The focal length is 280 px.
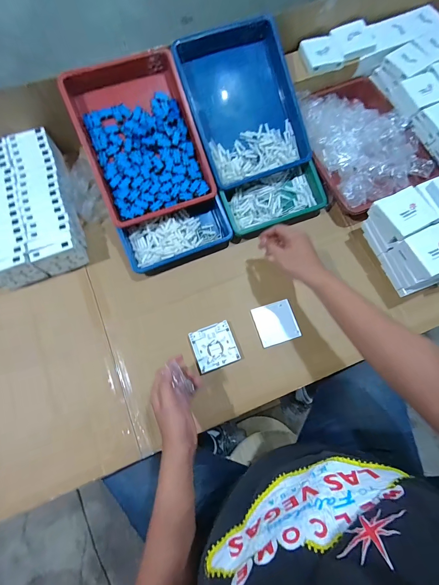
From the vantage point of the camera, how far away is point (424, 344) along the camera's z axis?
0.396 metres

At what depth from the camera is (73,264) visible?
633mm

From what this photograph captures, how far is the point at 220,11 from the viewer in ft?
6.379

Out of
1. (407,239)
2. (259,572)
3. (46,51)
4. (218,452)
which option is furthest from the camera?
(46,51)

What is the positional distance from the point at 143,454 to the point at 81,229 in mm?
507

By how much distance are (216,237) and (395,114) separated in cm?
52.3

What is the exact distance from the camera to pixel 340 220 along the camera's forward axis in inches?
26.99

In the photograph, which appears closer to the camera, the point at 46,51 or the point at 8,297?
the point at 8,297

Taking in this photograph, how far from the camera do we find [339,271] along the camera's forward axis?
668 millimetres

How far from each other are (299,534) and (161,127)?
700mm

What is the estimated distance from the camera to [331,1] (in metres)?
0.649

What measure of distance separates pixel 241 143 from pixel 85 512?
4.688 ft

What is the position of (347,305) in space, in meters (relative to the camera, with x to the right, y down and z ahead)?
(0.206, 0.020, 0.458)

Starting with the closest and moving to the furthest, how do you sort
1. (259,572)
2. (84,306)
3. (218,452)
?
(259,572)
(84,306)
(218,452)

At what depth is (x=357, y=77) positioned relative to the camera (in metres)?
0.743

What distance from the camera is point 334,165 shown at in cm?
67.9

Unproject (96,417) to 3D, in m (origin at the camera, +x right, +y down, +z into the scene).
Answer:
(-0.243, 0.247, 0.559)

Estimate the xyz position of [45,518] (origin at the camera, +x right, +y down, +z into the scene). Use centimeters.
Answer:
(-68.0, 88.1, 110.6)

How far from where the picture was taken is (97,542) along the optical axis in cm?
110.6

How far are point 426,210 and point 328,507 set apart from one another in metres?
0.545

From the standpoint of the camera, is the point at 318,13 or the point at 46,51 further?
the point at 46,51

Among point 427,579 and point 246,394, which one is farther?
point 246,394

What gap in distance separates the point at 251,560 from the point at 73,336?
516mm
